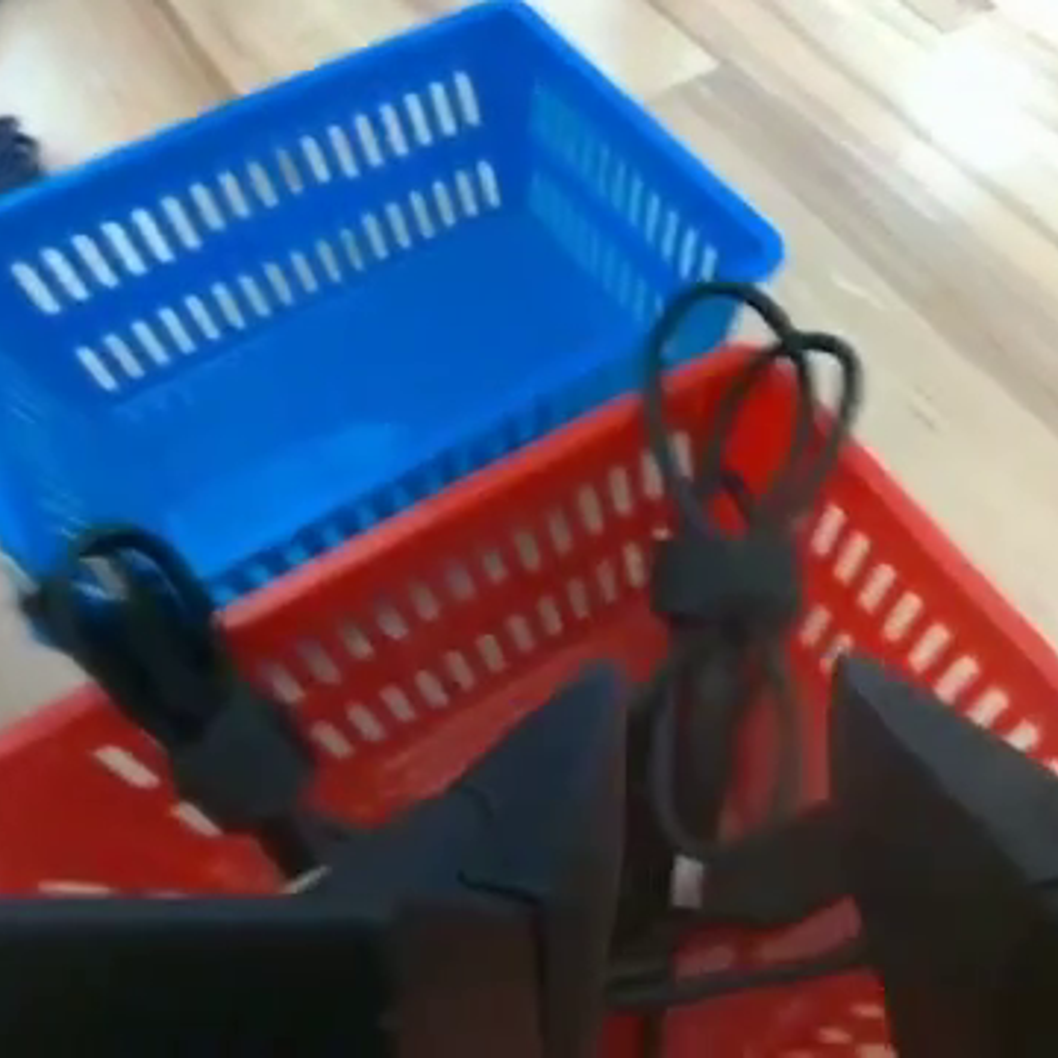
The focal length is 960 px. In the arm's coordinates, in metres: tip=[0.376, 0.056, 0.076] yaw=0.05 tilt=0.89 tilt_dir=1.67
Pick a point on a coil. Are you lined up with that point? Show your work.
Coil: at (730, 739)
Where the gripper would land if it went straight down: (724, 800)
Offset right in the picture ≈ 0.001 m
Offset up in the picture ≈ 0.009 m
Picture right, in the arm's axes = (cos(yaw), sin(yaw)) = (cos(0.05), sin(0.05)) = (0.999, 0.050)
Picture up, in the arm's axes = (-sin(yaw), cos(yaw)) = (-0.050, 0.999)
Move = offset right * picture right + offset up * picture up = 0.001 * (0.999, 0.050) + 0.009 * (-0.050, 0.999) = (0.001, 0.009) m
New position = tip + move = (0.376, 0.056) + (0.001, 0.009) = (0.377, 0.065) m
Length of the move = sqrt(0.001^2 + 0.009^2) = 0.009 m
Lined up (within 0.02 m)? 0.009 < 0.02, so yes
